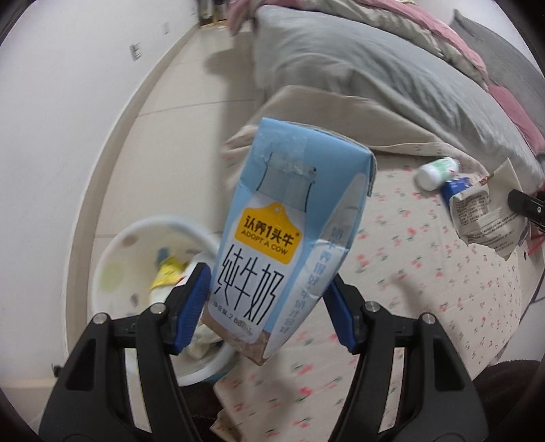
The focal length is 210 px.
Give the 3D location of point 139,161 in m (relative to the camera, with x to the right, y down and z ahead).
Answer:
(-0.443, -0.190, 0.638)

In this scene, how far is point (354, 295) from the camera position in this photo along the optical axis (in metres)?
0.080

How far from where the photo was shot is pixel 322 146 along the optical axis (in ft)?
0.252

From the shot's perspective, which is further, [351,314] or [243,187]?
[243,187]

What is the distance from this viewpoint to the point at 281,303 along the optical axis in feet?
0.280

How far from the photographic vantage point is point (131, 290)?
24.3 centimetres

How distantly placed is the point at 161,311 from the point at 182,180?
1.965 feet

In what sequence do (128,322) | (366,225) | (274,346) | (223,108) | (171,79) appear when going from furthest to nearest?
1. (171,79)
2. (223,108)
3. (366,225)
4. (274,346)
5. (128,322)

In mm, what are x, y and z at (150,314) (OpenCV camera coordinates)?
(-43, 38, 65)

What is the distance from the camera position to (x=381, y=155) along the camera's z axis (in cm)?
26.9

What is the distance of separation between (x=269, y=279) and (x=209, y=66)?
1.300 m

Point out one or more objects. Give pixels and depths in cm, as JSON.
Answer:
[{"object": "milk carton", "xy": [272, 238], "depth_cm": 8.8}, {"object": "white bin", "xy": [112, 268], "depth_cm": 20.3}]

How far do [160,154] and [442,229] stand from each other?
79.1cm

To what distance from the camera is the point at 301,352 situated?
0.524 ft

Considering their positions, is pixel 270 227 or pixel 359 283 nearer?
pixel 270 227

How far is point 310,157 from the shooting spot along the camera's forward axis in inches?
3.13

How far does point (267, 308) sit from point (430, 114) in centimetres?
35.1

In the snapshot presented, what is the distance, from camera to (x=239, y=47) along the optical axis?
3.758 feet
